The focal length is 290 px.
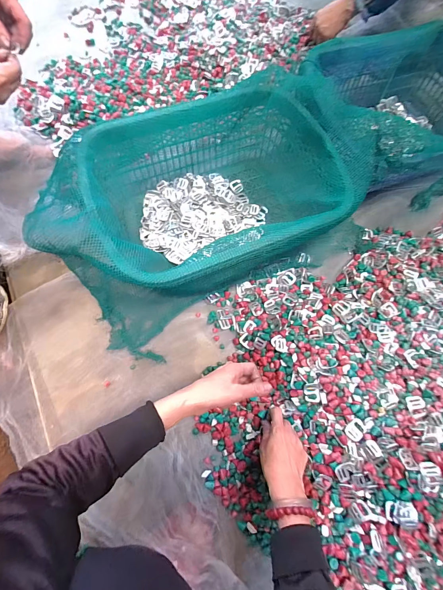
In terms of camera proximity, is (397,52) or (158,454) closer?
(158,454)

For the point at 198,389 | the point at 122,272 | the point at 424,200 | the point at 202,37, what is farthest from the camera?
the point at 202,37

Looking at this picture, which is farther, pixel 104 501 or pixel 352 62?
pixel 352 62

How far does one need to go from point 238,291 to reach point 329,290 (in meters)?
0.192

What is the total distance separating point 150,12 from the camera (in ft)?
3.078

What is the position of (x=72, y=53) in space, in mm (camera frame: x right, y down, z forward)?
(-447, -725, 861)

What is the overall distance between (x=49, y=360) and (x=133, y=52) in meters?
0.904

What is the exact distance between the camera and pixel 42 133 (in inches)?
26.93

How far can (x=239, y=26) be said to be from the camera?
2.746ft

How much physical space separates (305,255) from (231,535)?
539 millimetres

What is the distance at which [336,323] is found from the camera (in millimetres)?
553

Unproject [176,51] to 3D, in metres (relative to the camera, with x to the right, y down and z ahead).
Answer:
(-0.132, -0.712, 0.840)

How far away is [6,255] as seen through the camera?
1.719 ft

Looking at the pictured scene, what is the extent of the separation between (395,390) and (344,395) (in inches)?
3.50

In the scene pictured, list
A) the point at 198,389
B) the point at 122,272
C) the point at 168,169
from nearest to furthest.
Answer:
the point at 198,389, the point at 122,272, the point at 168,169

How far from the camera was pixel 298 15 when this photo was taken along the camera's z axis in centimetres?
93.6

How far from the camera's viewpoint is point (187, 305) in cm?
58.6

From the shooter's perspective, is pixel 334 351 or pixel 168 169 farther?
pixel 168 169

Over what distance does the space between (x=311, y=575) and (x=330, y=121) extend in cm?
71.8

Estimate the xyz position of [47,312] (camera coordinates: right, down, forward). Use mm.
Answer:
(-340, 35, 561)

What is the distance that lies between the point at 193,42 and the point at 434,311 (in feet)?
3.053

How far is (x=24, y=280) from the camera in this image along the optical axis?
1.924 feet

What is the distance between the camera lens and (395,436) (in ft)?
1.559
